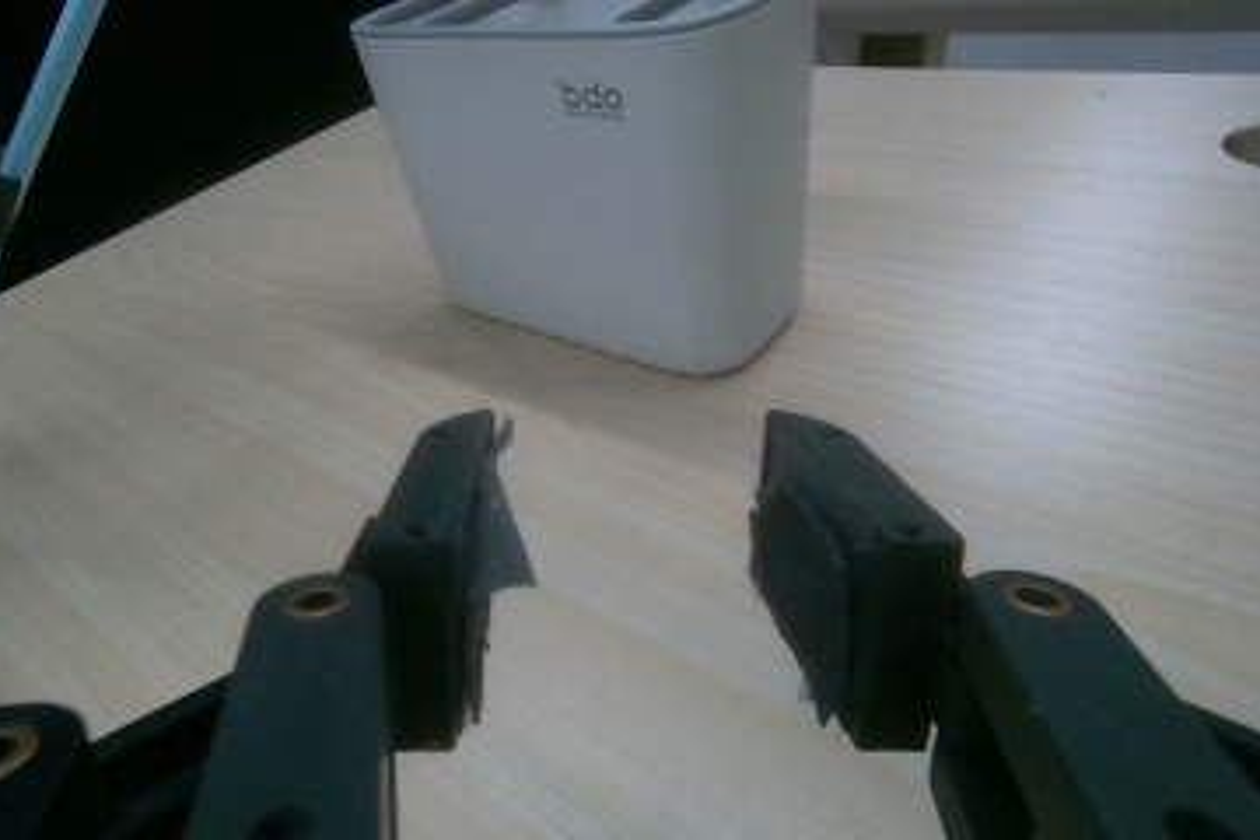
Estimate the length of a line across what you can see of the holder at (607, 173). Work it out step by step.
Real size: about 14.1 cm
Edges: (407, 187), (806, 187)
Size in pixels = 806 - 407 = 399 px
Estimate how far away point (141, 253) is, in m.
0.439
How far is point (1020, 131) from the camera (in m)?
0.355
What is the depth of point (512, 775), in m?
0.163
